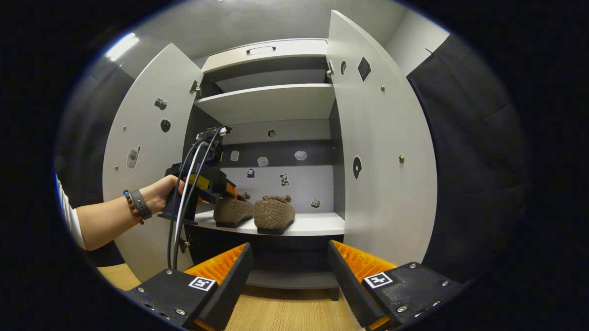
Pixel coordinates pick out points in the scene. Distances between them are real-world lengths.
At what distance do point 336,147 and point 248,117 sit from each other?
0.396 meters

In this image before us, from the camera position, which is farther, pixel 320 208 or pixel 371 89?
pixel 320 208

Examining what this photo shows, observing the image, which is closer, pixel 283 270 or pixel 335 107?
pixel 283 270

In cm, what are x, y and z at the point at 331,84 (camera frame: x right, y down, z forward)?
(12.1, -29.2, 43.1)

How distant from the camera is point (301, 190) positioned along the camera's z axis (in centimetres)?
64.8

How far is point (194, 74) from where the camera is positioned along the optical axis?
0.380m

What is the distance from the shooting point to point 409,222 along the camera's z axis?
0.114m

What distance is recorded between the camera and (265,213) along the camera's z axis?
31.2 centimetres

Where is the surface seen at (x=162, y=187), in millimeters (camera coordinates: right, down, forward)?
(-246, 46, 217)

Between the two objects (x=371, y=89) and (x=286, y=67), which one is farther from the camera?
(x=286, y=67)

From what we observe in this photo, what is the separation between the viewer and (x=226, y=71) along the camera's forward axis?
1.518 ft

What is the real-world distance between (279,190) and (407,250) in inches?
22.91

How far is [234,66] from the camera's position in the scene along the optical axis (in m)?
0.443

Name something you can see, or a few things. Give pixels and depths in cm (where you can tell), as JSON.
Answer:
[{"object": "pale grey shoe cabinet", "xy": [267, 102], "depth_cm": 52.0}, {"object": "wooden floor", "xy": [286, 313]}]

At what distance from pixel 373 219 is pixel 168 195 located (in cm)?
35.9

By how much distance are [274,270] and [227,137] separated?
671 millimetres

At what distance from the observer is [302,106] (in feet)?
1.841

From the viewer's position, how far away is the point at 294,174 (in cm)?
66.1
